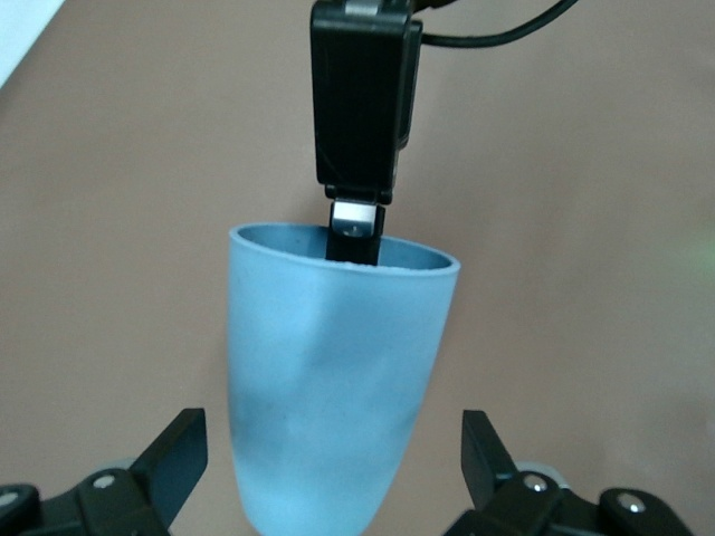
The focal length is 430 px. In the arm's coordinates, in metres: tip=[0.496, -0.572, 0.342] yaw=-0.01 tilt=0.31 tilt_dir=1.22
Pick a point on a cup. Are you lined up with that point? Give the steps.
Cup: pixel (333, 341)
Where the gripper would land: (333, 436)
Gap right in the image ≈ 0.000 m
Gap up in the image ≈ 0.035 m
Image right, in the arm's axes = (cos(yaw), sin(yaw)) = (cos(-0.01), sin(-0.01)) = (1.000, -0.010)
Image up, in the arm's axes = (-sin(yaw), cos(yaw)) = (0.010, 1.000)
Move = gap right × image right + gap up × image up = 0.000 × (1.000, -0.010) + 0.035 × (0.010, 1.000) = (0.000, 0.035) m
Goal = tip + move = (0.496, -0.572) + (0.000, 0.035) = (0.496, -0.537) m
Distance to move = √(0.000² + 0.035²) = 0.035 m
Lined up (within 0.02 m)? 0.035 ≥ 0.02, so no
